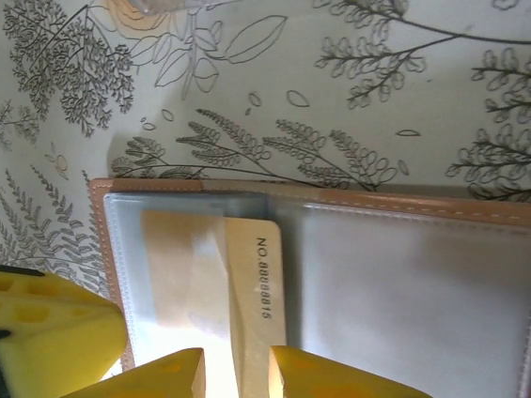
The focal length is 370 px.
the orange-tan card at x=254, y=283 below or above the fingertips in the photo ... above
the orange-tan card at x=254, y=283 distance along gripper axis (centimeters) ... 2.0
